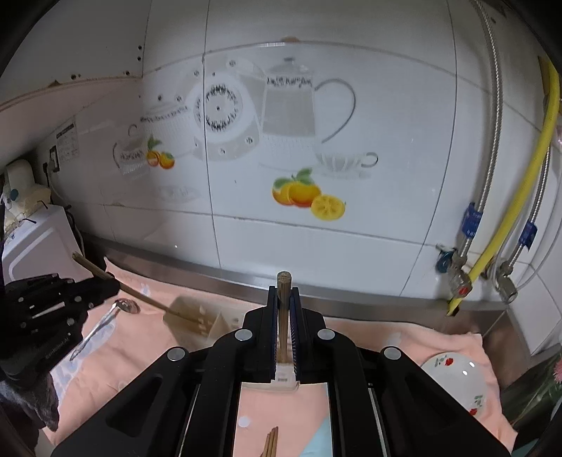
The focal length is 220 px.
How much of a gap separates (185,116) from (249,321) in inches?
11.55

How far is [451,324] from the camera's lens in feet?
1.006

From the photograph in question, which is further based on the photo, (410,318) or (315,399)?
(410,318)

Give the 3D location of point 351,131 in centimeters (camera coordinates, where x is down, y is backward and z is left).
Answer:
(-12.7, -22.4, -8.3)

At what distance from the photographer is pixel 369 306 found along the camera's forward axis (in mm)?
330

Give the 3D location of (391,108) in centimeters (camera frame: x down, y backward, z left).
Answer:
(-15.3, -19.5, -13.0)

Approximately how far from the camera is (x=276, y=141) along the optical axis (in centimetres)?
25.2

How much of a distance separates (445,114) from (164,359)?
1.098 feet

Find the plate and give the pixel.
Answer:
(456, 383)

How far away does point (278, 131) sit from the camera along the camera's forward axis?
0.801 feet

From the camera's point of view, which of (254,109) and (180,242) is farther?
(180,242)

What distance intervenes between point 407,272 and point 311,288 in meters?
0.165

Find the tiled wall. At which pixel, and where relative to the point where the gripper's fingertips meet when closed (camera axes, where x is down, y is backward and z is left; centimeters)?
(351, 253), offset (-1.5, -18.4, -10.5)

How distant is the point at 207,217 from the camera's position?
1.109 ft

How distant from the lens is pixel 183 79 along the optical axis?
0.222 m

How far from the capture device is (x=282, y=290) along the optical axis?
0.381 feet

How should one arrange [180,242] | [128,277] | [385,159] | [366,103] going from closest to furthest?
[366,103]
[385,159]
[180,242]
[128,277]

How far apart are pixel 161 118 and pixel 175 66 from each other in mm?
86

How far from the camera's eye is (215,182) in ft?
0.986
